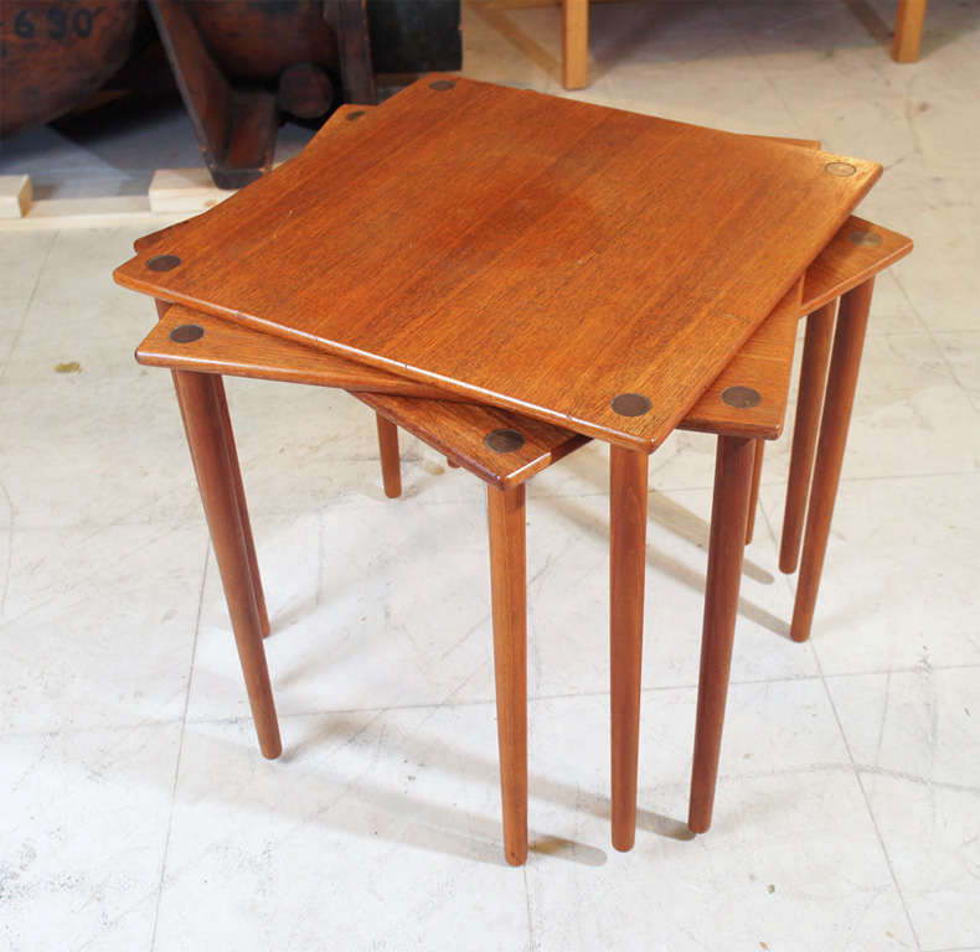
camera-to-tapered wooden leg at column 624, row 632 distance (centimetres) = 154
